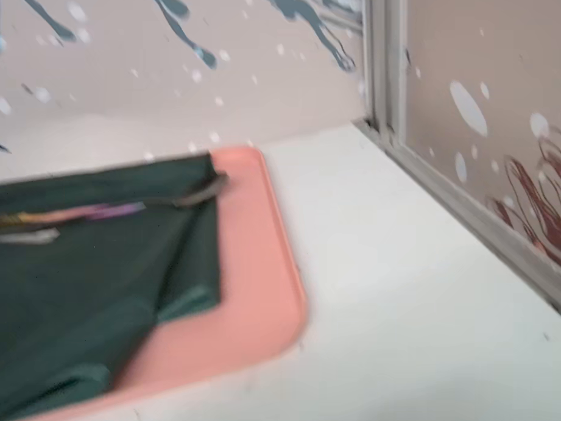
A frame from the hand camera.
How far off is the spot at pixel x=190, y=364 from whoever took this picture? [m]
It's about 0.243 metres away.
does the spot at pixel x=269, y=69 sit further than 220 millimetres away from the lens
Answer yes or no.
yes
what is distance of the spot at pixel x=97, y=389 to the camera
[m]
Around 0.237 metres.
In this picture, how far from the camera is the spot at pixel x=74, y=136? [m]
0.490 metres.
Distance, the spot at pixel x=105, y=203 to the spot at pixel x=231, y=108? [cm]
Around 19.0 centimetres, point to point.
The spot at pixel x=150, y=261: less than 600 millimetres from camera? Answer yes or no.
yes
